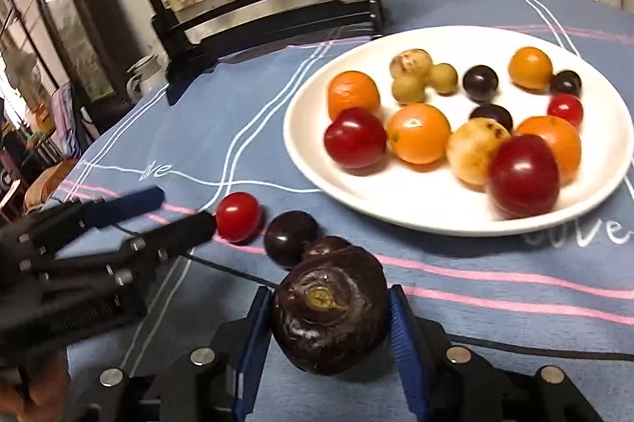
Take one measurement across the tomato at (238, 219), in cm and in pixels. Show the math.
Real size ≈ 3.4 cm
Edge pixels: (220, 238), (258, 200)
Size in the image = √((258 - 220)² + (238 - 200)²) = 54 px
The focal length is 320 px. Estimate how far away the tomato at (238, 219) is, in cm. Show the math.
Depth = focal length · real size / size in the image = 320 · 3.4 / 54 = 20.1 cm
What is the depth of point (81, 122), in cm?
141.3
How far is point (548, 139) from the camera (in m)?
0.141
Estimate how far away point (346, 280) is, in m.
0.110
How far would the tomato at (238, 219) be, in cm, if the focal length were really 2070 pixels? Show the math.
Depth = focal length · real size / size in the image = 2070 · 3.4 / 54 = 130.3 cm
